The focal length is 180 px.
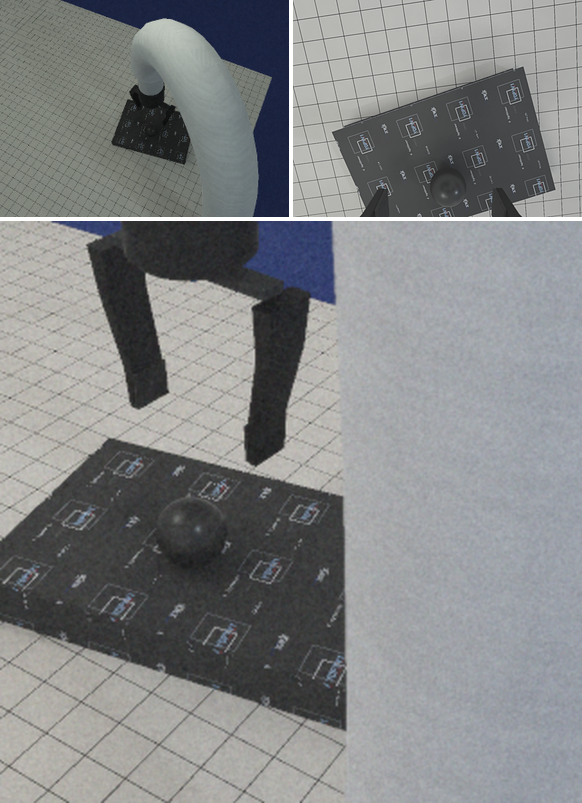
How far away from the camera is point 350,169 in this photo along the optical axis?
0.21 meters

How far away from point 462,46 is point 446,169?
0.478 ft

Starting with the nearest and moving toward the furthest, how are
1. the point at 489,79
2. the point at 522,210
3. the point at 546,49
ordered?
the point at 489,79
the point at 546,49
the point at 522,210

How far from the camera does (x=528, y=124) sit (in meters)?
0.20

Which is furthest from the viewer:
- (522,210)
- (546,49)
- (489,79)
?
(522,210)

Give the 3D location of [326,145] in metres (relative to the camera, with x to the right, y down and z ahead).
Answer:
(-0.148, 0.049, 0.237)

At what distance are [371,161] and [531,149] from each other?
18.9 cm

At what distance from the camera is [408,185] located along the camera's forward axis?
8.50 inches

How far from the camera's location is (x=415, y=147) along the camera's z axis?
20.9 centimetres

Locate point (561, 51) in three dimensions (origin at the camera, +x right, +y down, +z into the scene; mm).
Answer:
(153, -71, 220)

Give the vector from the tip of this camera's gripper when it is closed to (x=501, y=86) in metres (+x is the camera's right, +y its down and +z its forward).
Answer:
(0.069, -0.095, 0.062)

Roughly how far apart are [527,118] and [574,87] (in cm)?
8.4

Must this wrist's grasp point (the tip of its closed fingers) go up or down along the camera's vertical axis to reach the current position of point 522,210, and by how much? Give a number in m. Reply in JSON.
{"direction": "down", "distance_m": 0.074}

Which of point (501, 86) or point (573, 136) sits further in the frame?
point (573, 136)

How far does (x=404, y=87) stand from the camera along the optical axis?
226 millimetres

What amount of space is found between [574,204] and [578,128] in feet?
0.36

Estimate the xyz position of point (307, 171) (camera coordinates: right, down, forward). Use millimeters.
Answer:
(-177, 86, 242)

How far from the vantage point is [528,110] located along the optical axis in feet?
0.67

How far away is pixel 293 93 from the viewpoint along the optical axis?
22.6cm

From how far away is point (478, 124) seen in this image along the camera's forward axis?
20.5 centimetres

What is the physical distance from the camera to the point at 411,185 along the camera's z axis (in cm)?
21.6

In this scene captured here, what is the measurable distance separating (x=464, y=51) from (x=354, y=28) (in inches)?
5.37

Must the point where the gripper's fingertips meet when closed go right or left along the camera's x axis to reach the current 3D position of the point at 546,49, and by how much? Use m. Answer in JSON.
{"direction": "right", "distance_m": 0.132}

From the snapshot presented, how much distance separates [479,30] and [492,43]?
0.076 ft

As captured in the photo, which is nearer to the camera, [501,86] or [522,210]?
[501,86]

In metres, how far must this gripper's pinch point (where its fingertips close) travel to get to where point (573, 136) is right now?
0.21
